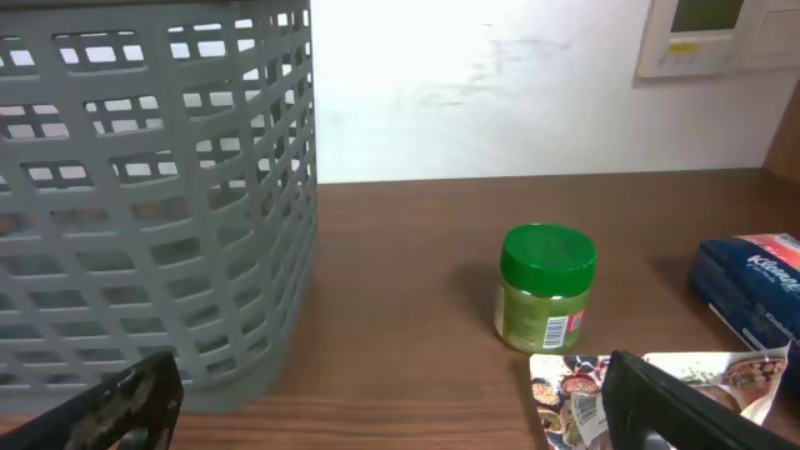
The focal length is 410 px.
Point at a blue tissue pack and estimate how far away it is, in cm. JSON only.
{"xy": [745, 266], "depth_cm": 31.2}
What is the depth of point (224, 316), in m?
0.228
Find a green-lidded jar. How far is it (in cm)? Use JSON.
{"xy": [548, 258], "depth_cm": 28.1}
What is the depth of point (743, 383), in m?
0.221
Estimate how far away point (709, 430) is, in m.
0.061
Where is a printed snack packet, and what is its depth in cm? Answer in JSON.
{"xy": [734, 376], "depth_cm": 22.6}
